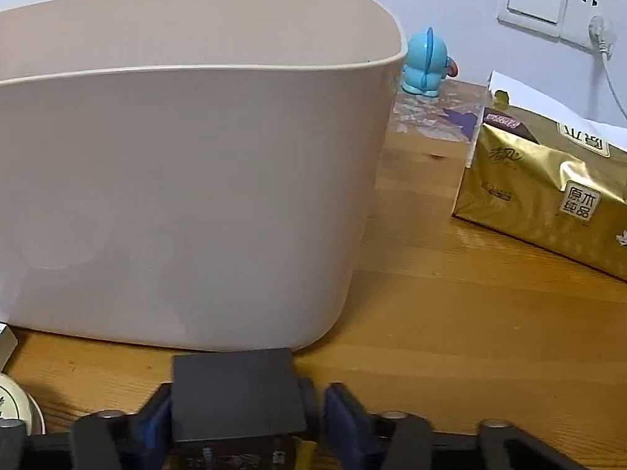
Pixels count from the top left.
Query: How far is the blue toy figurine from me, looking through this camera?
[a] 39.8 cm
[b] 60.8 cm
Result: a
